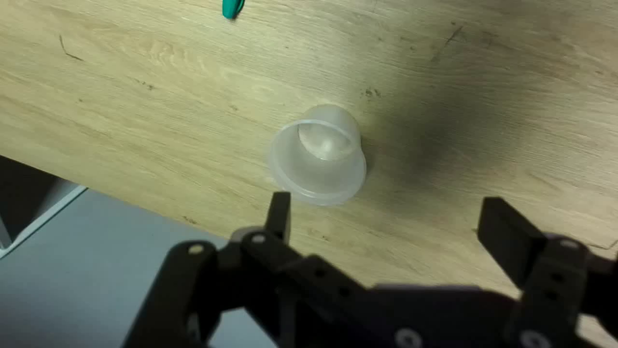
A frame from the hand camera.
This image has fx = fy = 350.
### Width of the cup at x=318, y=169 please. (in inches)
4.6

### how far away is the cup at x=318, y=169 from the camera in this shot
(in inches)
18.3

